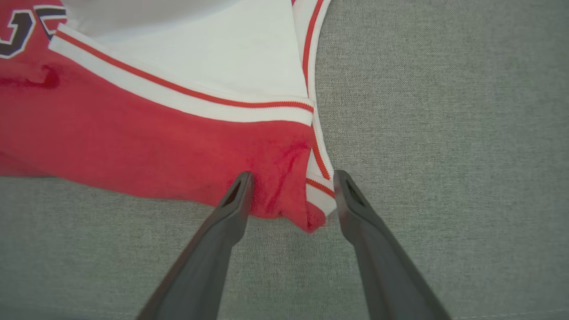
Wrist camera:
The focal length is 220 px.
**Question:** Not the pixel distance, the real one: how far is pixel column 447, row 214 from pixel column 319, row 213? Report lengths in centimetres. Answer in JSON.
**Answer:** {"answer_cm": 7.5}

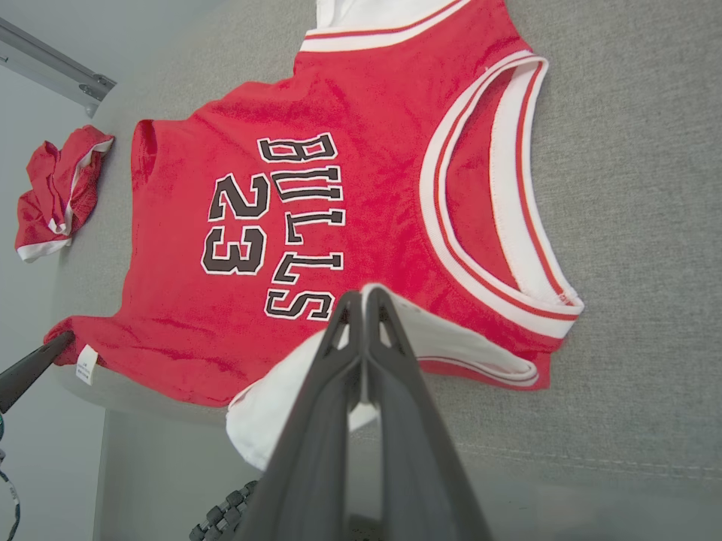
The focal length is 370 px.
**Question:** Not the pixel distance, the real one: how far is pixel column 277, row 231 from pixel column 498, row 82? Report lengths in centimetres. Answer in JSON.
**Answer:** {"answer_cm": 19.3}

